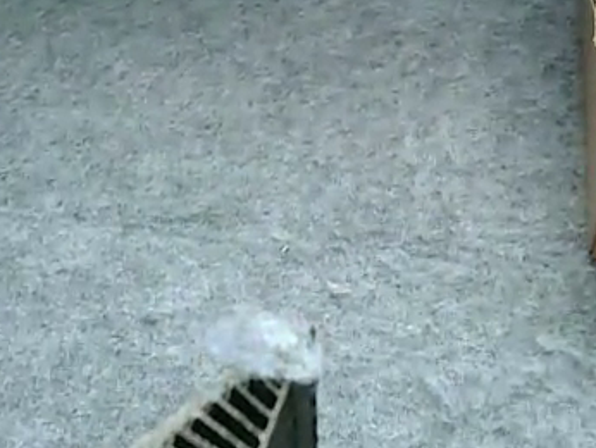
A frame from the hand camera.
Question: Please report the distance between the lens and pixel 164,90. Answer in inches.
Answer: 13.4

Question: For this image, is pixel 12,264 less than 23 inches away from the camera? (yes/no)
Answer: Yes.

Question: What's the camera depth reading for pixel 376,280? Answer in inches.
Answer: 10.6

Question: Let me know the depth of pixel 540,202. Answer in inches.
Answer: 10.8

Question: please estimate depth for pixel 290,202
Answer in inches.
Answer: 11.6

